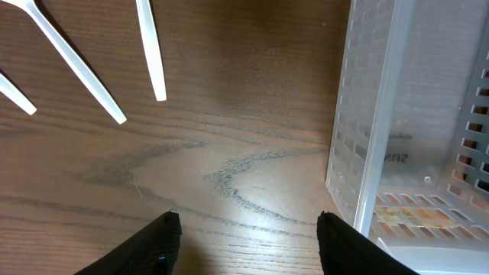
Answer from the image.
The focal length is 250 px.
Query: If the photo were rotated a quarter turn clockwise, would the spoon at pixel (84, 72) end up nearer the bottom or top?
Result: top
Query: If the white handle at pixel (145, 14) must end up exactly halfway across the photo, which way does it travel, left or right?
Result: right
